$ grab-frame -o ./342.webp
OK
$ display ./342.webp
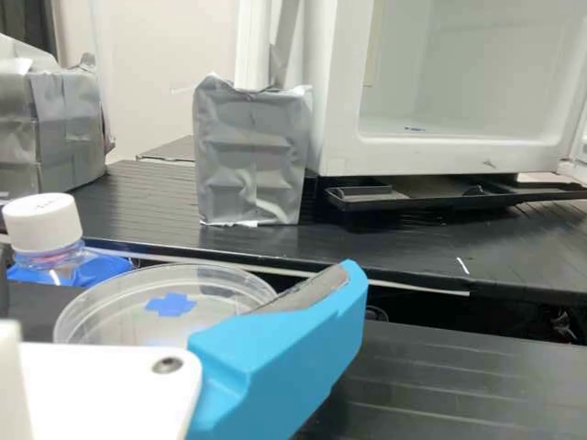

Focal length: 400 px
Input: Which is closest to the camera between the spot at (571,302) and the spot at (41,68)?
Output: The spot at (571,302), by the look of it.
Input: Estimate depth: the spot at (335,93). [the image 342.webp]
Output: It's 340 mm away.
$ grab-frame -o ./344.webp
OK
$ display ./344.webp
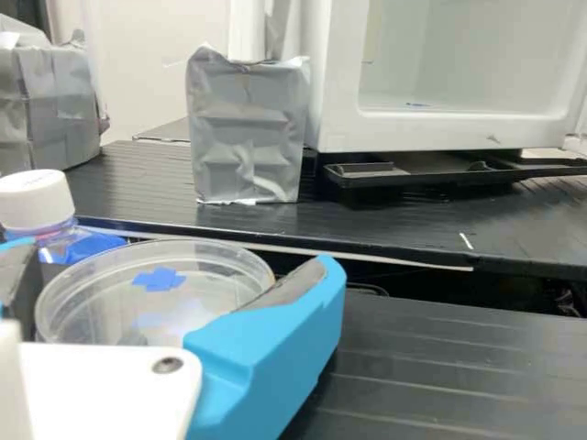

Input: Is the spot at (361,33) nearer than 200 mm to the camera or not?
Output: nope
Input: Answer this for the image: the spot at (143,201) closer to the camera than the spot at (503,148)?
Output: yep
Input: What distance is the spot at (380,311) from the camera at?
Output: The camera is 199 mm from the spot at (380,311).
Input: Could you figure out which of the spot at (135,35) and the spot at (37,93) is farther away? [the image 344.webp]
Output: The spot at (135,35) is deeper.
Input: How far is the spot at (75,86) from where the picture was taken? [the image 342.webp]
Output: Looks like 398 mm.
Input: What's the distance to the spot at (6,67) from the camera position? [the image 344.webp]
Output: Somewhere near 324 mm.
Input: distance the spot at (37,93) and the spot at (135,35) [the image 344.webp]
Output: I get 678 mm.
